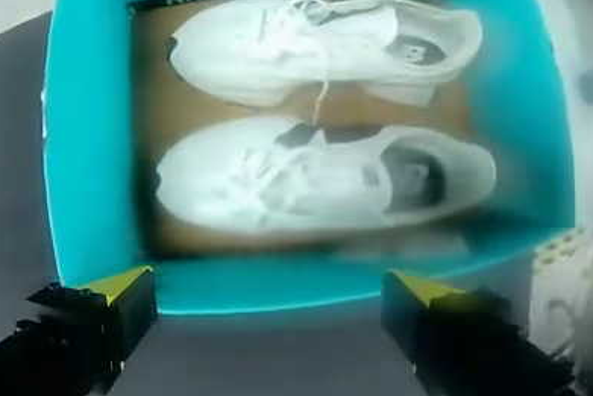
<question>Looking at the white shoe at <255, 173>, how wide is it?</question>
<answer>Approximately 8.2 cm.</answer>
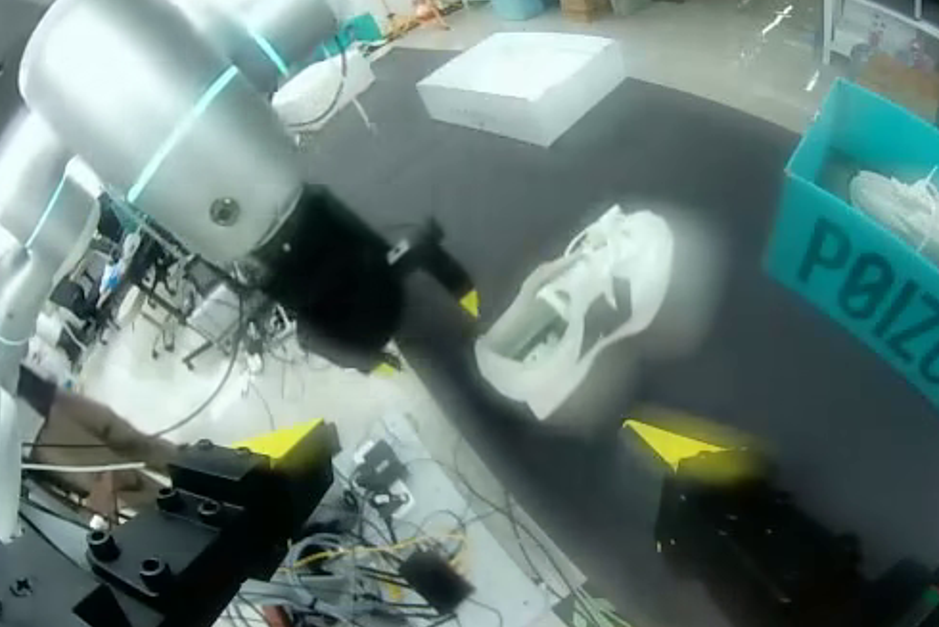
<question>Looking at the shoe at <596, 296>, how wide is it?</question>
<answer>Approximately 12.1 cm.</answer>
